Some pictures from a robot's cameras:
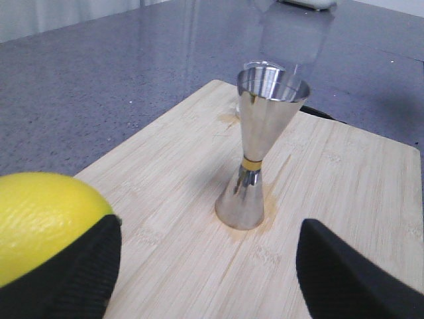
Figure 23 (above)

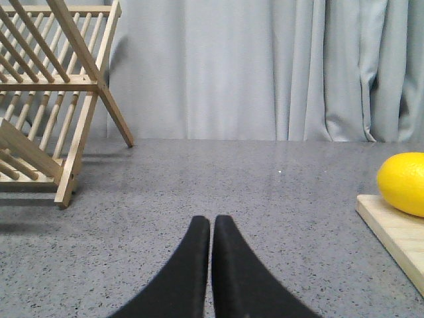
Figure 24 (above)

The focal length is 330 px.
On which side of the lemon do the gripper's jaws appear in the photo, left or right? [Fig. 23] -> Right.
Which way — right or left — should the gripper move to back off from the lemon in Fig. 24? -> Left.
